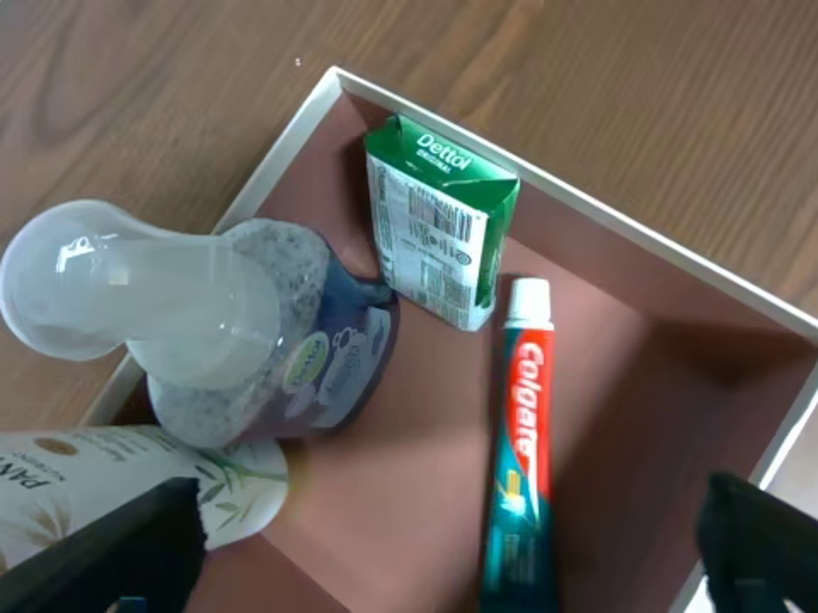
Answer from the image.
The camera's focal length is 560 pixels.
Suppose each object is pasted where the other one was. Is the bottle seen at 258,332 now to the right or left of the toothpaste tube? Right
Is the bottle seen at 258,332's center x pixel coordinate greater than the toothpaste tube's? No
With y pointing up, when moving the mouse from the toothpaste tube to the bottle seen at 258,332, is the vertical offset positive or negative? Positive
